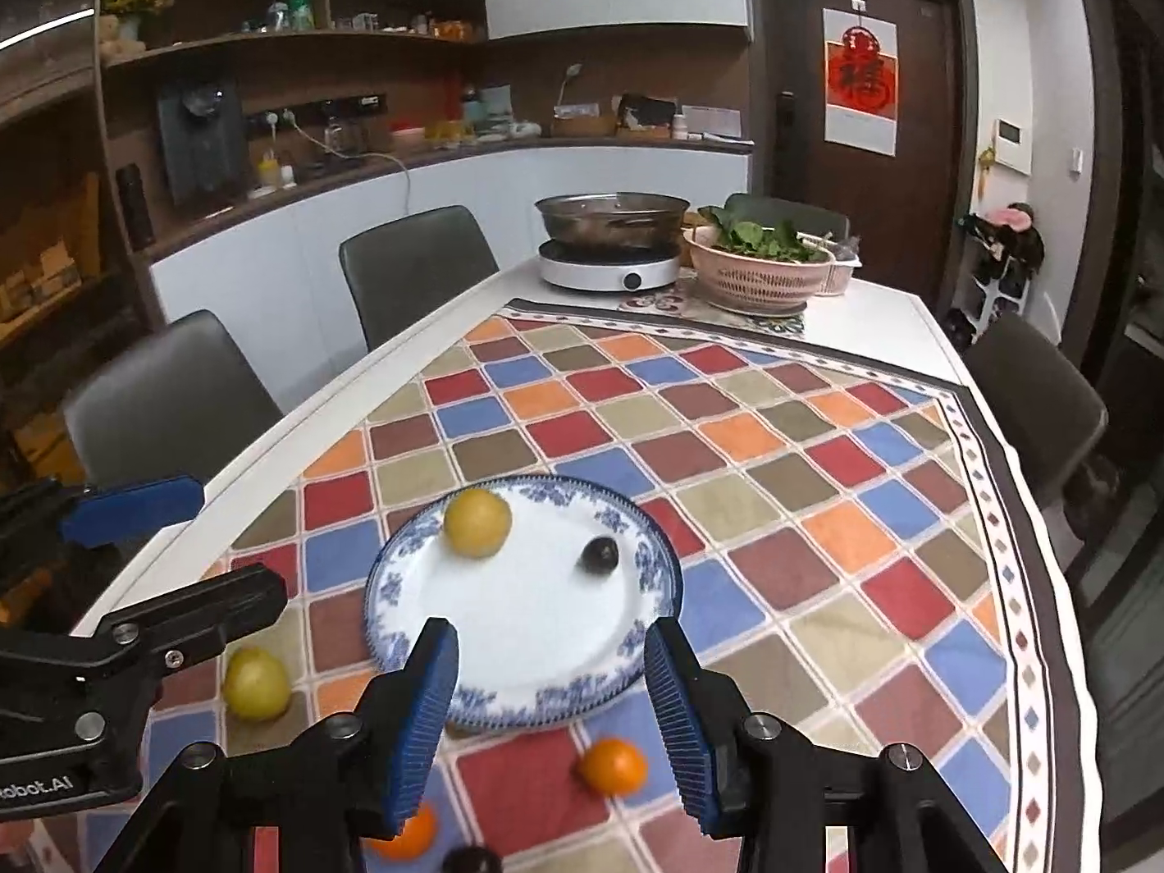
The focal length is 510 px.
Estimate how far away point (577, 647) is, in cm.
30.2
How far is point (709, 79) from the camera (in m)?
1.417
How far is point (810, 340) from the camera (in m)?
0.635
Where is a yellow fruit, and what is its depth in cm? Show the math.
Pixel: (477, 519)
Opposite edges: (465, 556), (487, 490)
Apparent span = sqrt((487 - 465)**2 + (556 - 490)**2) = 70 px
Physical span ~ 4.9 cm
Distance = focal length * physical span / apparent span = 510 * 4.9 / 70 = 35.7 cm
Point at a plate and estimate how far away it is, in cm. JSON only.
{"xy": [550, 638], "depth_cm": 31.0}
